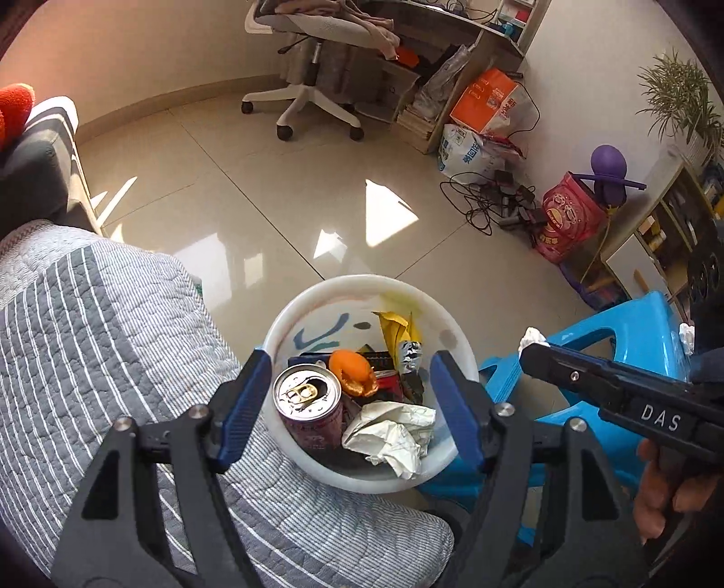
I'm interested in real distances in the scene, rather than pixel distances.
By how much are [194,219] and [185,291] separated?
1.508ft

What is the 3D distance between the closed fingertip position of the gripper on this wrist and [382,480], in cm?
11.3

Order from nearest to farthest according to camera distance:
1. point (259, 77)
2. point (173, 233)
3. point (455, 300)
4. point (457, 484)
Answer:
point (457, 484), point (173, 233), point (455, 300), point (259, 77)

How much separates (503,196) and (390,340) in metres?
1.101

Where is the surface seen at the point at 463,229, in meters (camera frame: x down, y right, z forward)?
(-0.195, 0.402, 0.910)

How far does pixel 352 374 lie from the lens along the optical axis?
0.714ft

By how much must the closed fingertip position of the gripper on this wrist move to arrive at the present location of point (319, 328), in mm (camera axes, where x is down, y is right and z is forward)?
(13, -32, 166)

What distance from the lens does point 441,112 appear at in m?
1.032

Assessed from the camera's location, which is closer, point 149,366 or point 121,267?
point 149,366

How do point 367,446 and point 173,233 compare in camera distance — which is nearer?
point 367,446

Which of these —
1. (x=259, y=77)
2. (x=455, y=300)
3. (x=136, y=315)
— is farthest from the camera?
(x=259, y=77)

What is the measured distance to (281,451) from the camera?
19.7 centimetres

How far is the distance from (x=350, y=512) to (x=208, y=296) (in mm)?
492

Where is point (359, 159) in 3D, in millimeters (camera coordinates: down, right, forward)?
(-478, 41, 990)

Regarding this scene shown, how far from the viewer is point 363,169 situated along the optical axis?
0.949m

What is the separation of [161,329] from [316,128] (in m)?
1.113

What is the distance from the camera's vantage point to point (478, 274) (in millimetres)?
795

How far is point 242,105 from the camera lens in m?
1.010

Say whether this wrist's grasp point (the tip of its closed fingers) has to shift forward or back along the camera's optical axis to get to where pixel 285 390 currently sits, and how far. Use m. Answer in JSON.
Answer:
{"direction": "forward", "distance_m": 0.052}

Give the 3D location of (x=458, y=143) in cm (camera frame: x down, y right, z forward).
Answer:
(-61.2, 47.1, 102.9)

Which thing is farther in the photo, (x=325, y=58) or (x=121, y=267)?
(x=325, y=58)

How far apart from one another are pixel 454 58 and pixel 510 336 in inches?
42.45

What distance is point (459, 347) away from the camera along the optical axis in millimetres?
241

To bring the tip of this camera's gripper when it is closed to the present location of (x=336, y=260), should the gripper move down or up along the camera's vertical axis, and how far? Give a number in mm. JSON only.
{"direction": "up", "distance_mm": 94}

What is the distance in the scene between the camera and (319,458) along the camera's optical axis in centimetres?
18.0

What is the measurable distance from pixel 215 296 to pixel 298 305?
392 millimetres

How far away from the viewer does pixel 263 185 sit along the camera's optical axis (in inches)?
30.23
